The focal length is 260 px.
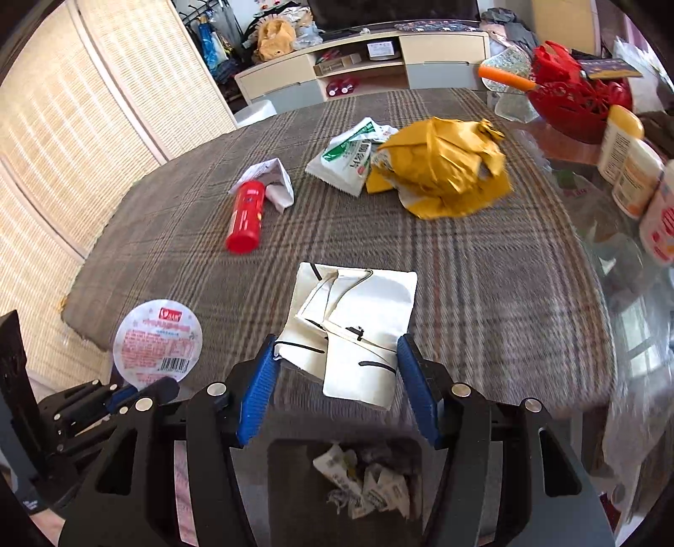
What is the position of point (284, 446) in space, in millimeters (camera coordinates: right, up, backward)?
(-33, -110, -140)

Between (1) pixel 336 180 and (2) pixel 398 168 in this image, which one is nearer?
(2) pixel 398 168

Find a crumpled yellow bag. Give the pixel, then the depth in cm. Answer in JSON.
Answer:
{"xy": [442, 168], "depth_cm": 14.4}

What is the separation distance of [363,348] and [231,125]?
4.363 ft

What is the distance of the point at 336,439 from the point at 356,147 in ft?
0.87

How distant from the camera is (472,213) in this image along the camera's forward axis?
0.20 meters

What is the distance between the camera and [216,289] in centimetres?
23.2

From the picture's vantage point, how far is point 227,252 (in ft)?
0.85

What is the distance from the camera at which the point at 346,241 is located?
8.60 inches

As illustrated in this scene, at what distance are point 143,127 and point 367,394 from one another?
1039 millimetres

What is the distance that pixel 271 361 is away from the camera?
4.09 inches

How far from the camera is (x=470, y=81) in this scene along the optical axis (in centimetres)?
96.8

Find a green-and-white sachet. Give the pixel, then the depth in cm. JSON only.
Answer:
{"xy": [348, 157], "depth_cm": 25.5}

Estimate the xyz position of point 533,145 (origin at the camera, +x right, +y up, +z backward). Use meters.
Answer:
(0.250, 0.167, -0.225)

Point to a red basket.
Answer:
(573, 99)

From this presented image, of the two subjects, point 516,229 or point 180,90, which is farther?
point 180,90

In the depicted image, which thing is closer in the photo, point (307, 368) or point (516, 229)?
point (307, 368)

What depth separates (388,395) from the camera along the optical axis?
0.10 m

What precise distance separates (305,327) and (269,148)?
1.194ft

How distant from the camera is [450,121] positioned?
143 millimetres
